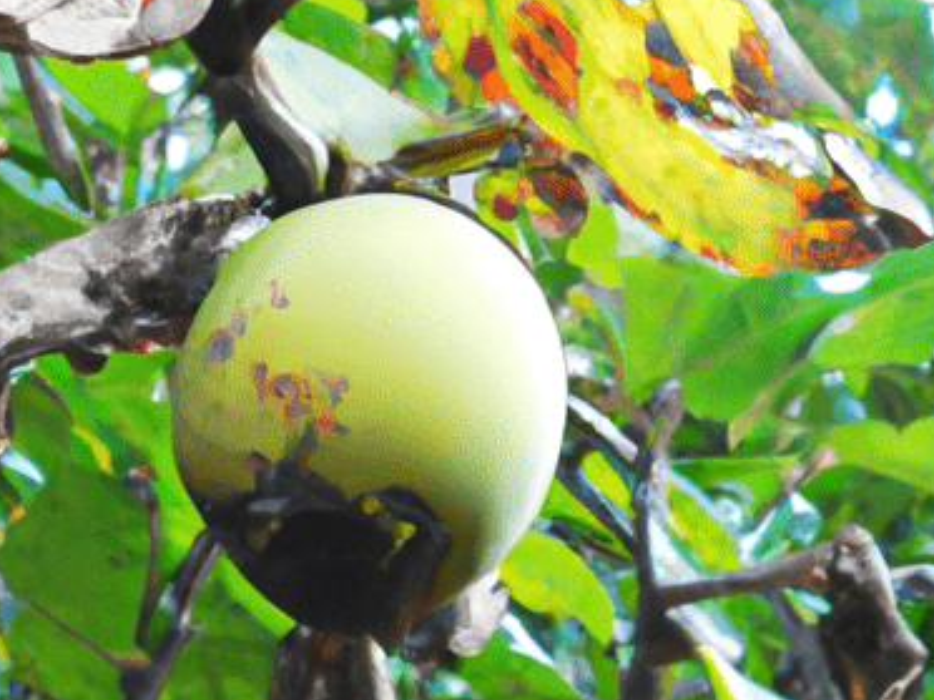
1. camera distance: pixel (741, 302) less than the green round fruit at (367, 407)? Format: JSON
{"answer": false}
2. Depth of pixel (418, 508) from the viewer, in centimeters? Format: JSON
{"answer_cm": 33.9}
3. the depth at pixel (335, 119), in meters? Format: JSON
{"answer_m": 0.363}
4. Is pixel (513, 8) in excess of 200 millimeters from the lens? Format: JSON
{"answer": true}
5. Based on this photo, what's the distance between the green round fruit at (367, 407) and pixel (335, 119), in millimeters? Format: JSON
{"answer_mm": 55}
